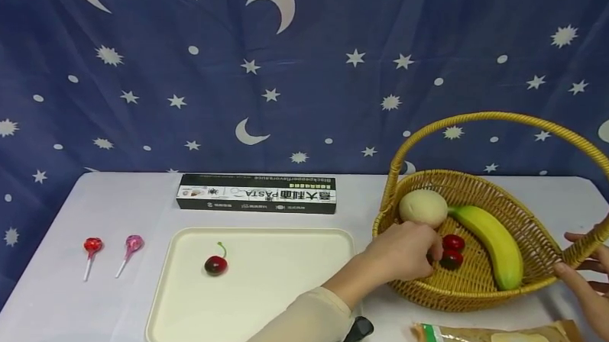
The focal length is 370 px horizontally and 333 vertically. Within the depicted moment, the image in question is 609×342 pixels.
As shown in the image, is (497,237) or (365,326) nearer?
(365,326)

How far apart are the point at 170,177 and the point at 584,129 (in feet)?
2.494

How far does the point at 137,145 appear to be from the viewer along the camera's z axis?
0.654m

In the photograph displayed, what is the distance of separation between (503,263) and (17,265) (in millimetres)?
751

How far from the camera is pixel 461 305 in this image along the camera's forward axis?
0.493 m

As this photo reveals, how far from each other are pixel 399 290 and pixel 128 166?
0.553 metres

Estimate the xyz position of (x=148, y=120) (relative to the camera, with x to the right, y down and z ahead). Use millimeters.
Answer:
(-261, -93, 609)

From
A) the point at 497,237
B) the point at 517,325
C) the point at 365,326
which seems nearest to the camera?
the point at 365,326

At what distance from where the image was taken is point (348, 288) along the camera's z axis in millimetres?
393

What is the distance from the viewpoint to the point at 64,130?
632 millimetres

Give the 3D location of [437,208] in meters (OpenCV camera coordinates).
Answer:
(0.211, 0.067, 0.589)

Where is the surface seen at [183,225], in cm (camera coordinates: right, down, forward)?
(-21.0, 10.5, 61.6)

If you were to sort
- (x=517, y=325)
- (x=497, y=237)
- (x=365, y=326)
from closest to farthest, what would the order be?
1. (x=365, y=326)
2. (x=517, y=325)
3. (x=497, y=237)

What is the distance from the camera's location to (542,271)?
0.546 m

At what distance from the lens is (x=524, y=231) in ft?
1.887

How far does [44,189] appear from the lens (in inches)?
25.20

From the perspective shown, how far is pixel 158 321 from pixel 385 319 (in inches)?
12.81

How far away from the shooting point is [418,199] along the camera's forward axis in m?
0.594

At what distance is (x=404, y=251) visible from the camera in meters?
0.431

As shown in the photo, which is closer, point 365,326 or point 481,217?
point 365,326

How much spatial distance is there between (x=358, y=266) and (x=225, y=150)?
37.1 cm

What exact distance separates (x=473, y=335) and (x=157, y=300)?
445 millimetres
